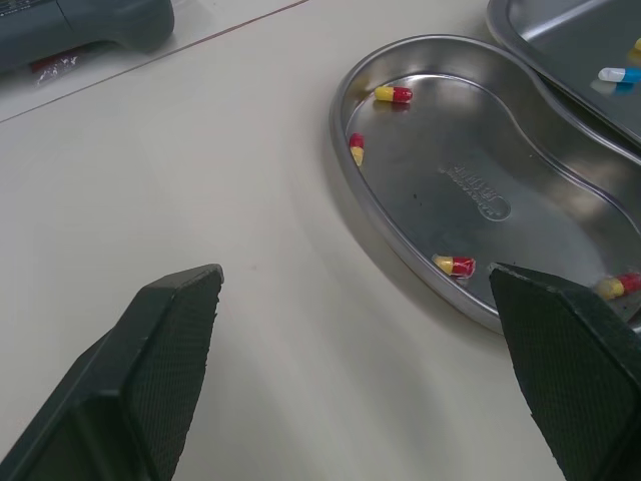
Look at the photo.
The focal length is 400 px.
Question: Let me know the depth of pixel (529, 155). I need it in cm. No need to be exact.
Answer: 20 centimetres

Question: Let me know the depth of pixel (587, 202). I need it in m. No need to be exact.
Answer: 0.18 metres

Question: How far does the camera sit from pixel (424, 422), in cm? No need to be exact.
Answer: 14 centimetres

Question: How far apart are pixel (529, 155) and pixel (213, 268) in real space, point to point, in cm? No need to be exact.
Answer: 17 centimetres

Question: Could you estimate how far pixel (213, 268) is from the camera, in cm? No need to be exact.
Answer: 9 centimetres

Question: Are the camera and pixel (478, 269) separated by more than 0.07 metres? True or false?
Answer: true

